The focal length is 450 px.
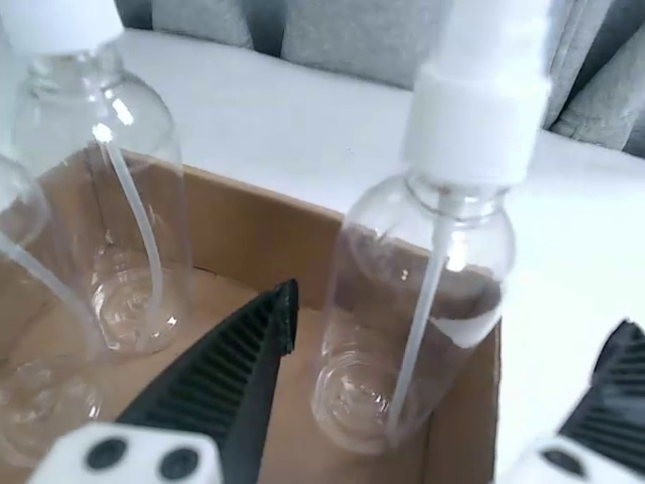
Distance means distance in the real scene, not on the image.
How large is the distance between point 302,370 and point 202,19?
24.4 cm

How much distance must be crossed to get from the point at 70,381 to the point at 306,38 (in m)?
0.240

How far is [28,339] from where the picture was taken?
6.63 inches

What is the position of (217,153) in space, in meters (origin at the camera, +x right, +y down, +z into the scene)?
(-0.065, -0.050, 0.259)

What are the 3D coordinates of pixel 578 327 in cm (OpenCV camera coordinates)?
(10.9, 3.8, 20.2)

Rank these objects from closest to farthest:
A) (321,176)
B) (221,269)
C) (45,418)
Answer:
(45,418) < (221,269) < (321,176)

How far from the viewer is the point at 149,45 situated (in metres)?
0.331

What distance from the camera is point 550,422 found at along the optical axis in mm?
169

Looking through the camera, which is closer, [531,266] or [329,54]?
[531,266]

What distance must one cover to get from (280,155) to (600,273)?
181 mm

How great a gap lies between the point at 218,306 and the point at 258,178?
87mm

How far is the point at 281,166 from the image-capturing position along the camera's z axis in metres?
0.260

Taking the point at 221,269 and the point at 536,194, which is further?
the point at 536,194

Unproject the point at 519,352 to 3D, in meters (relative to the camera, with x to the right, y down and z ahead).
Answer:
(0.079, 0.046, 0.191)

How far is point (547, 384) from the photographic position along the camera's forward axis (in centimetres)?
18.1

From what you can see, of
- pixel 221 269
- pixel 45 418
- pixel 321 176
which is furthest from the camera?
pixel 321 176

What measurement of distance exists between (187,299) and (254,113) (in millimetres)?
157

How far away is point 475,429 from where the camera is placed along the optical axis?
0.118 meters

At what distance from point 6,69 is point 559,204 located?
1.144 feet

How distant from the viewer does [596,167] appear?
0.970 feet

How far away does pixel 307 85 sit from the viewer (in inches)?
12.87

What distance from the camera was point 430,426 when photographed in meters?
0.160

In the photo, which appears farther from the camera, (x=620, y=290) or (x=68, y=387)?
(x=620, y=290)
